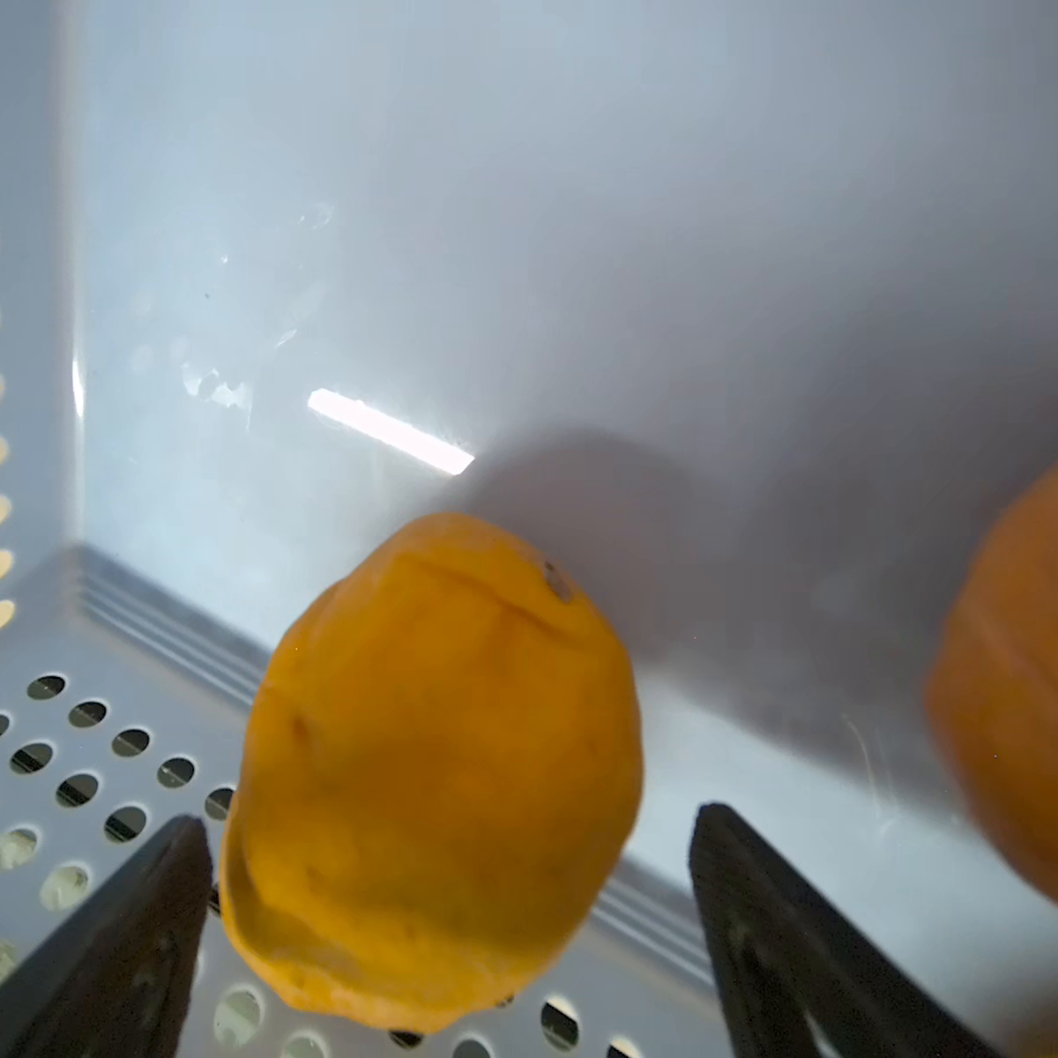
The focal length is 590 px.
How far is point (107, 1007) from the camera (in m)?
0.070
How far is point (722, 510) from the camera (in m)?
0.100
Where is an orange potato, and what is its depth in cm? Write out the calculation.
Position in the image: (429, 777)
Edges: (246, 729), (634, 823)
Apparent span = √((634 − 246)² + (823 − 729)²) = 399 px
True span ≈ 5.8 cm
Distance = focal length × true span ÷ apparent span = 590 × 5.8 ÷ 399 = 8.6 cm
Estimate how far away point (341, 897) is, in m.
0.076
